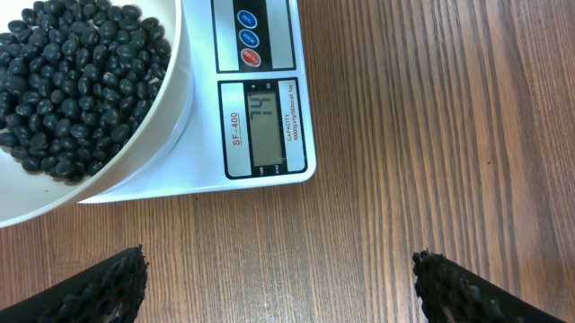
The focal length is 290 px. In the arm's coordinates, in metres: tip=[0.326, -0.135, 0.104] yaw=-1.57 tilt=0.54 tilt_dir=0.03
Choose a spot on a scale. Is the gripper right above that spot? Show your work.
Scale: at (240, 146)
Going straight down, the gripper lands at: (289, 221)
Offset right in the image ≈ -0.034 m
Offset up in the image ≈ 0.052 m
Image right, in the arm's axes = (cos(yaw), sin(yaw)) = (cos(-1.57), sin(-1.57)) = (0.001, -1.000)
Image up, in the arm's axes = (-sin(yaw), cos(yaw)) = (1.000, 0.001)
Move = offset right × image right + offset up × image up = -0.034 × (0.001, -1.000) + 0.052 × (1.000, 0.001) = (0.052, 0.034) m
New position = tip + move = (0.326, -0.135) + (0.052, 0.034) = (0.378, -0.101) m
Length of the move = √(0.052² + 0.034²) = 0.062 m
Lined up (within 0.02 m)? 0.062 ≥ 0.02, so no
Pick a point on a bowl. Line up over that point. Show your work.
Bowl: at (32, 194)
Going straight down, the gripper lands at: (289, 221)
Offset right in the image ≈ -0.141 m
Offset up in the image ≈ 0.020 m
Image right, in the arm's axes = (cos(yaw), sin(yaw)) = (cos(-1.57), sin(-1.57)) = (0.001, -1.000)
Image up, in the arm's axes = (-sin(yaw), cos(yaw)) = (1.000, 0.001)
Move = offset right × image right + offset up × image up = -0.141 × (0.001, -1.000) + 0.020 × (1.000, 0.001) = (0.020, 0.141) m
New position = tip + move = (0.326, -0.135) + (0.020, 0.141) = (0.346, 0.006) m
Length of the move = √(0.020² + 0.141²) = 0.142 m
Already lined up (within 0.02 m)? 0.142 ≥ 0.02, so no
